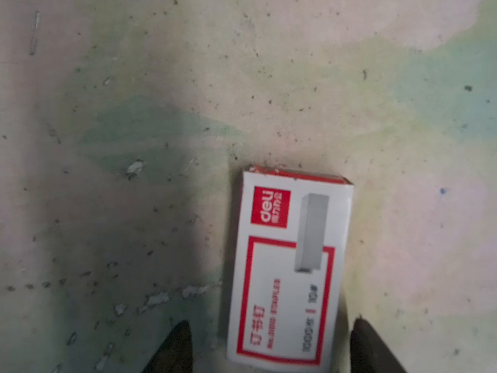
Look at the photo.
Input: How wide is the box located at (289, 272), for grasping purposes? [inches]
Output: Maybe 1.2 in.
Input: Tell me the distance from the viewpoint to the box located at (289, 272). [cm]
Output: It's about 9.0 cm away.
